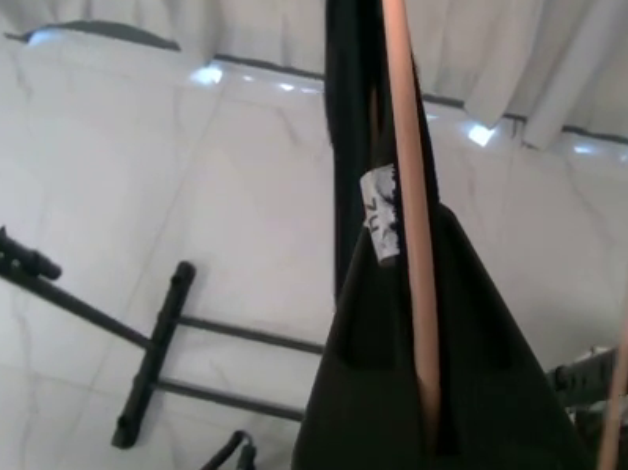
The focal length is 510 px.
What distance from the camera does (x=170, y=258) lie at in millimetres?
1241

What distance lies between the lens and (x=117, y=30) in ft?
4.850

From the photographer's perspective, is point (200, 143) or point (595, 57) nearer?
point (595, 57)

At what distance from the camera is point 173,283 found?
1179 millimetres

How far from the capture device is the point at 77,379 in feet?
3.764

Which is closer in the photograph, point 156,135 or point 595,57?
point 595,57

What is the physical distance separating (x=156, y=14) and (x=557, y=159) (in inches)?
43.67

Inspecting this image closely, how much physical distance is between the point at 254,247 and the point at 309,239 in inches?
5.18

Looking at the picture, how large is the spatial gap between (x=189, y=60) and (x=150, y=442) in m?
0.951

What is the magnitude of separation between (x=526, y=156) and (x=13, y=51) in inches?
57.06

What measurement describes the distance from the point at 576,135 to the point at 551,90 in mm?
243

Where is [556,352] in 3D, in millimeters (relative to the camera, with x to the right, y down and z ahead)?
(535, 261, 1083)

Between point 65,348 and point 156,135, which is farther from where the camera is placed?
point 156,135

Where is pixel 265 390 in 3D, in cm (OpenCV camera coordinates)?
(-10.1, 33.2, 110.9)

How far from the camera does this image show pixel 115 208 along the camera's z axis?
130.1 cm

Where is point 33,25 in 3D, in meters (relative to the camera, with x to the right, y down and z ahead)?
(-0.780, -0.587, 1.489)

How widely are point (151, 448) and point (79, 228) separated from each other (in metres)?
0.550

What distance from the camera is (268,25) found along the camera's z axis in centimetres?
128.6

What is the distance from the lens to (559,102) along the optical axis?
110.3cm

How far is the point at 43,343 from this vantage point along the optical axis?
118.4 centimetres

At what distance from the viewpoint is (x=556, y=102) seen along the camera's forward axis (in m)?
1.107

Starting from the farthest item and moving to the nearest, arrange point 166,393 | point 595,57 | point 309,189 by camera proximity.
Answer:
point 309,189, point 166,393, point 595,57

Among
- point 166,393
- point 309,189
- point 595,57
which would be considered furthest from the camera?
point 309,189
